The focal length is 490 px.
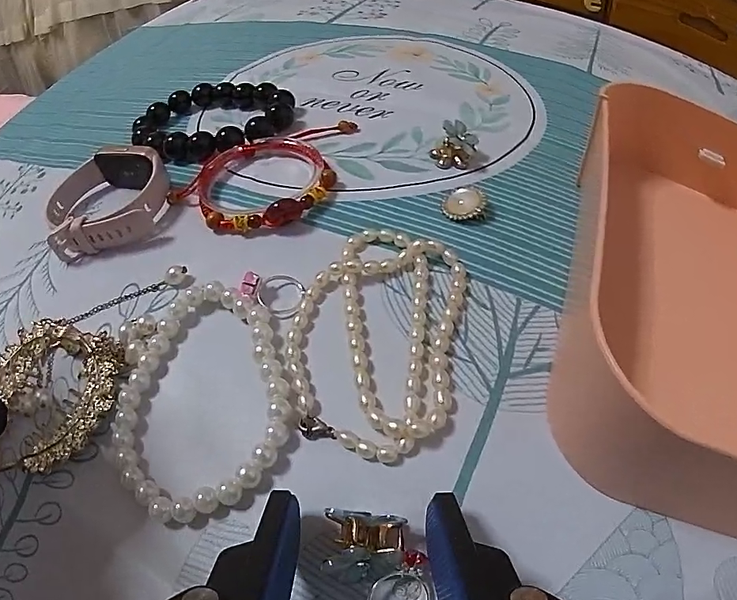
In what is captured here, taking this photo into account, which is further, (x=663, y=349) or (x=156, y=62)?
(x=156, y=62)

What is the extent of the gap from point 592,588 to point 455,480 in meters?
0.05

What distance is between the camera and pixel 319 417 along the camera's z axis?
14.3 centimetres

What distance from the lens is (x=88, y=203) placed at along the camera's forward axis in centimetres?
22.7

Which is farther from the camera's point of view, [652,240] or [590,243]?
[652,240]

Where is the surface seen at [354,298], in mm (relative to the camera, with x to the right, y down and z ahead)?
(-5, -1, 167)

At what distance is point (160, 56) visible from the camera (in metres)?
0.36

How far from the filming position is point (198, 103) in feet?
0.90

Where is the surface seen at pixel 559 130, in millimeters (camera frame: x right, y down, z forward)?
(103, -97, 241)

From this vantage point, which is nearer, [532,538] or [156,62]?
[532,538]

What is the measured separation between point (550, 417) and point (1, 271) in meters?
0.26

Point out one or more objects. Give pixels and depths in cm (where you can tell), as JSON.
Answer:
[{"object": "red bracelet", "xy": [269, 187]}, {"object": "ring charm", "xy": [414, 560]}, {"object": "empty peach box", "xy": [735, 480], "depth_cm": 8.7}, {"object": "pearl bracelet", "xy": [198, 401]}, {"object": "pink watch", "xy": [111, 195], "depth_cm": 22.9}, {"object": "black bead bracelet", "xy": [213, 116]}]

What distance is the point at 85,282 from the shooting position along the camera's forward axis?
0.19m

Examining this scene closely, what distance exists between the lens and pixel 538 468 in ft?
0.42

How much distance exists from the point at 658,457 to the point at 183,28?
507 mm

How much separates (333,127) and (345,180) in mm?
48

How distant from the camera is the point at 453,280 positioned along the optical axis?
17.1cm

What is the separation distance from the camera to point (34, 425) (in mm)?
145
